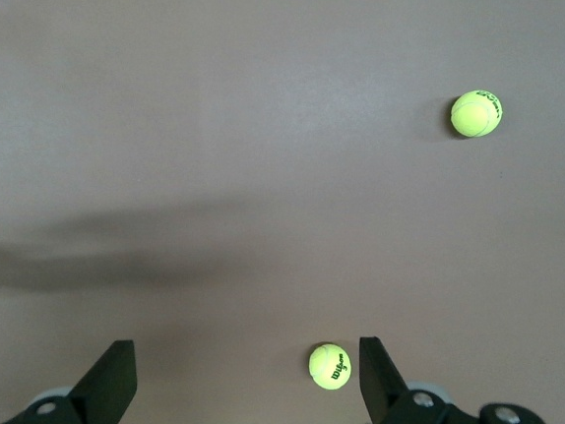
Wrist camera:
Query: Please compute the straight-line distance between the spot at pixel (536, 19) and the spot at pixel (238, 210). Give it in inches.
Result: 21.0 inches
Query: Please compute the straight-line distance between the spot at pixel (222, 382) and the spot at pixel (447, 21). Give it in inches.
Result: 27.1 inches
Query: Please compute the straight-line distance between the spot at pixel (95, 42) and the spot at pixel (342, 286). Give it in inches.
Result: 21.4 inches
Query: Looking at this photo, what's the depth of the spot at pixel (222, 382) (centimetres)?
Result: 66.5 centimetres
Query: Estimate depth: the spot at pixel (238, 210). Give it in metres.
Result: 0.609 metres
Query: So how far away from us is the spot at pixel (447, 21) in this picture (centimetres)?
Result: 56.6 centimetres
